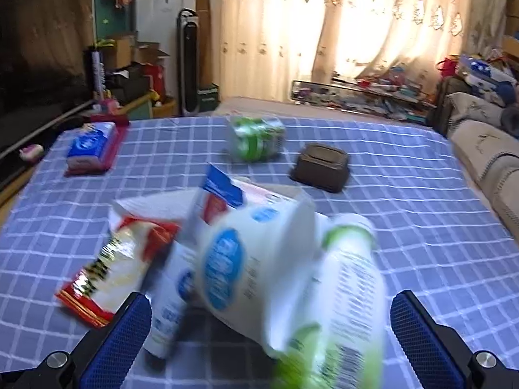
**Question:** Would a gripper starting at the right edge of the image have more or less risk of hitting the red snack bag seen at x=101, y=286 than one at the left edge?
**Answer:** less

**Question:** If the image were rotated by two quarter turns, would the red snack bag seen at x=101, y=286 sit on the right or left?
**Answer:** right

